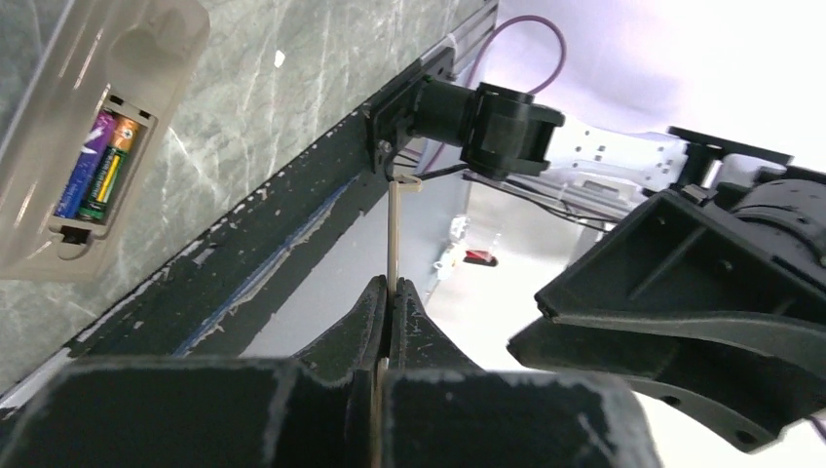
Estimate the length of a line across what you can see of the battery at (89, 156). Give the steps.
Physical size ≈ 4.3 cm
Edge pixels: (63, 216), (109, 113)
Apparent size = sqrt((109 - 63)^2 + (216 - 113)^2) = 113 px
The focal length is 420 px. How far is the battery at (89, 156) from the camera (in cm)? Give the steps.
Distance from the camera = focal length * physical size / apparent size = 420 * 4.3 / 113 = 16.0 cm
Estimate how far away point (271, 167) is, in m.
0.29
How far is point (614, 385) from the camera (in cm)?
3.4
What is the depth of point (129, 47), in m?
0.16
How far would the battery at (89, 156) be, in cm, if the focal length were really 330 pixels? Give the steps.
Distance from the camera = focal length * physical size / apparent size = 330 * 4.3 / 113 = 12.6 cm
